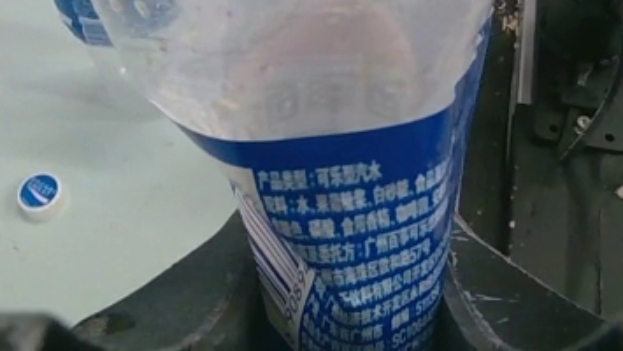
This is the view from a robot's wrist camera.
Turning the camera which way, right or left, would fail to move the white cap near (x=41, y=197) toward the centre of the frame? Answer: Right.
Wedging a spacer between the blue label near (x=344, y=213) and the white cap near (x=41, y=197), should it be placed just left or right of the white cap near (x=41, y=197) in the image? Answer: Right.
If someone said the white cap near (x=41, y=197) is farther from the camera than the blue label near (x=344, y=213), would they be wrong or right? Answer: Right.
